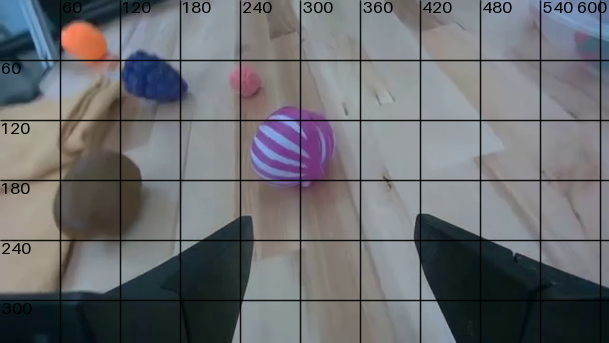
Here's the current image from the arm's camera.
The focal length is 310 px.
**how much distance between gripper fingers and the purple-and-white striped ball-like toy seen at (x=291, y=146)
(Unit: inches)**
3.0 in

